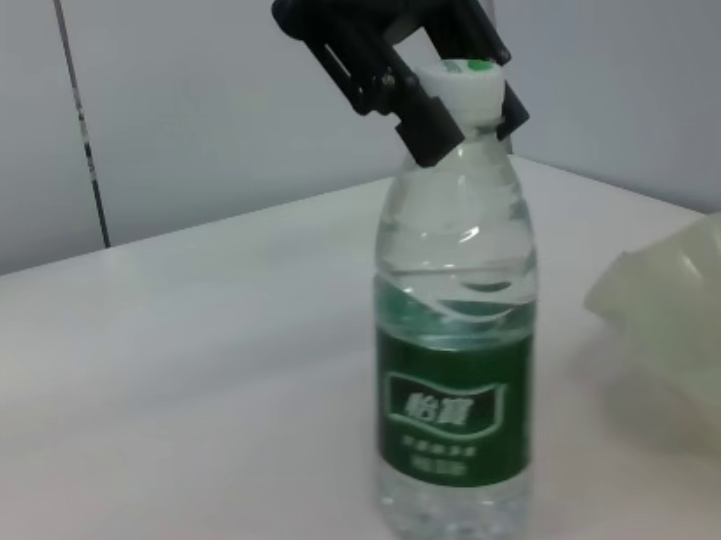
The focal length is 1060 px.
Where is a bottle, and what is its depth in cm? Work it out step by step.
Position in the image: (456, 251)
Opposite edges: (376, 307), (535, 307)
Apparent span = 535 - 376 = 159 px
Real span ≈ 5.8 cm
Depth = focal length * real span / apparent span = 1060 * 5.8 / 159 = 38.7 cm
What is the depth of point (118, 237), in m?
0.874
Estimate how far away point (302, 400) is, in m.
0.540
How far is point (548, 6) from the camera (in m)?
0.836
